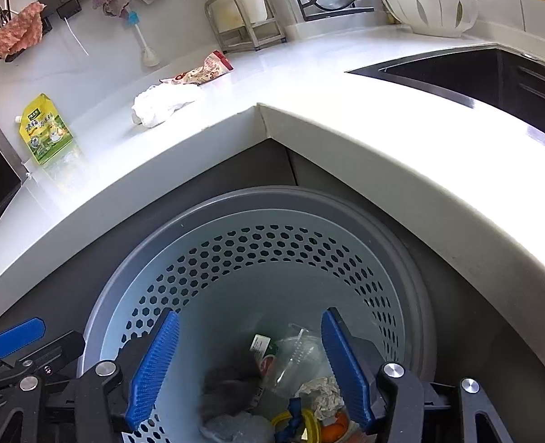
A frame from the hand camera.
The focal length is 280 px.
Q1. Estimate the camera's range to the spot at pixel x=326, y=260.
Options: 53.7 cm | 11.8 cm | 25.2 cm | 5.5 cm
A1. 25.2 cm

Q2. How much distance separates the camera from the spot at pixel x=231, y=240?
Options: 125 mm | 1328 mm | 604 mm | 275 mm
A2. 275 mm

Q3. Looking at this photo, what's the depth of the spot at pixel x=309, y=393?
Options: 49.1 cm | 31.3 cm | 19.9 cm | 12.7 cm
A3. 31.3 cm

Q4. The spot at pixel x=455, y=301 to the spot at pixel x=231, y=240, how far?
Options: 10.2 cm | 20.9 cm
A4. 20.9 cm

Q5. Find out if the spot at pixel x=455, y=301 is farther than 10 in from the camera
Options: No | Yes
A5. No

